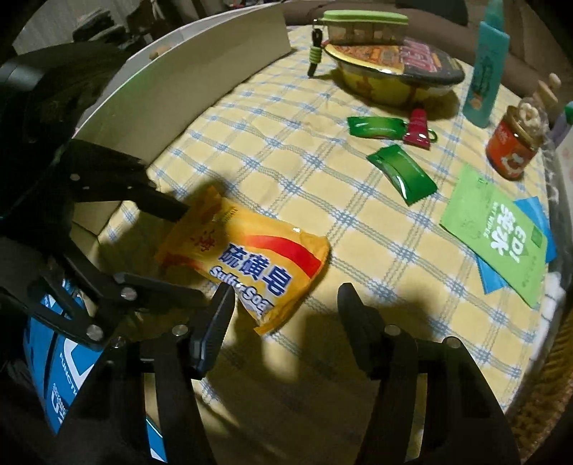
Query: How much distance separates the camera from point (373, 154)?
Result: 163 millimetres
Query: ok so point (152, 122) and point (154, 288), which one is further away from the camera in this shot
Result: point (152, 122)
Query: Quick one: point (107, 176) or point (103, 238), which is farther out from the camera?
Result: point (103, 238)
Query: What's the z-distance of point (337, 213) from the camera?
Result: 150 millimetres
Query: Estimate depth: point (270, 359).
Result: 118 millimetres
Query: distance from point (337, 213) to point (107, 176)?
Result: 162 millimetres
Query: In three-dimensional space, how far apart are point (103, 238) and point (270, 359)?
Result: 223 millimetres
